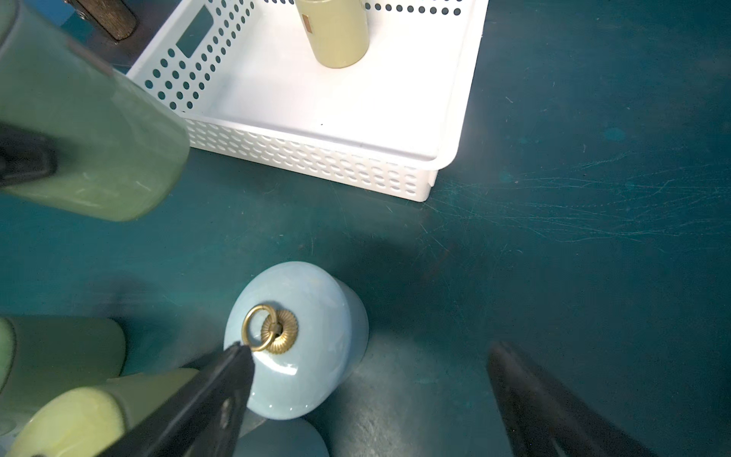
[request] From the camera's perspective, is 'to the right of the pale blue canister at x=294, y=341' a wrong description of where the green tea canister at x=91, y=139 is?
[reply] Yes
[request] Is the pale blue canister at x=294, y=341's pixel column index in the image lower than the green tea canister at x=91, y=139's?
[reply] No
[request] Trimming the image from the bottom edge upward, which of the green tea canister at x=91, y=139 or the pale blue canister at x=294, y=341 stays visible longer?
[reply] The green tea canister
